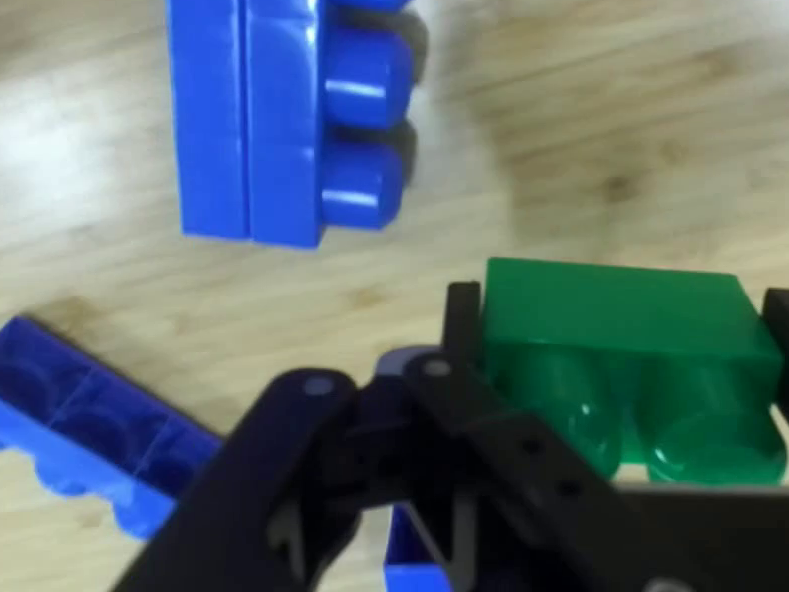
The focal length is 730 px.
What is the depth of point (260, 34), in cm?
17.4
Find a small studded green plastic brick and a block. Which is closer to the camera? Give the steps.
Small studded green plastic brick: pixel (628, 348), depth ≈ 15.3 cm
Block: pixel (34, 400), depth ≈ 24.3 cm
Depths: 15.3 < 24.3
Closer: small studded green plastic brick
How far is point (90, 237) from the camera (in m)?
0.240
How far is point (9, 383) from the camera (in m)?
0.240
